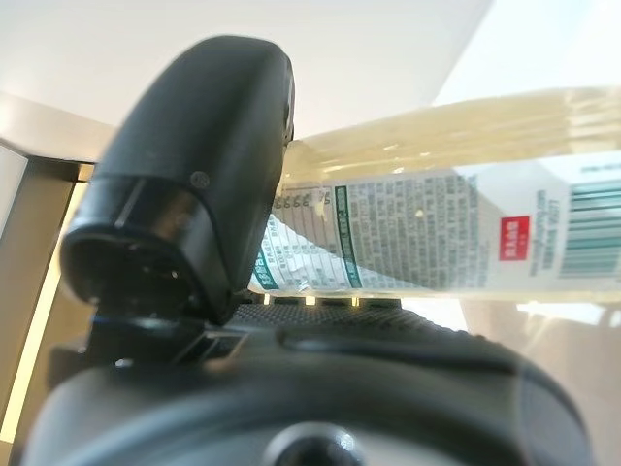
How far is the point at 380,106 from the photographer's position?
32.8 cm

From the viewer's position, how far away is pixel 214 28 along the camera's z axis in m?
0.265

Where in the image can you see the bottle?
(437,233)
